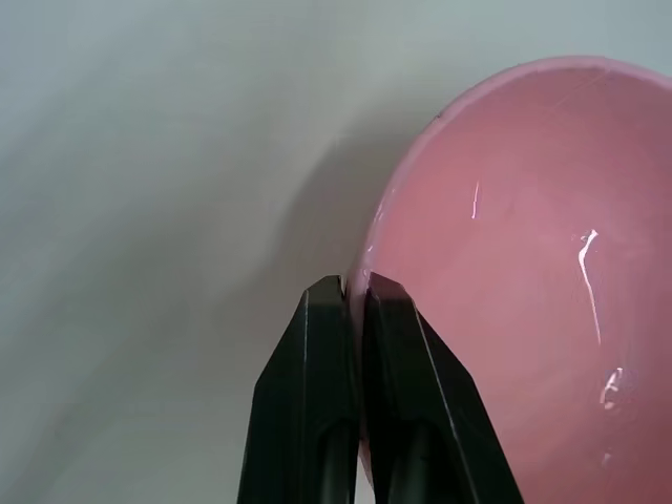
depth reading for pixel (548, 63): 84 mm
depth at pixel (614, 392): 147 mm
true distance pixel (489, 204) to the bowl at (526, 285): 34 mm
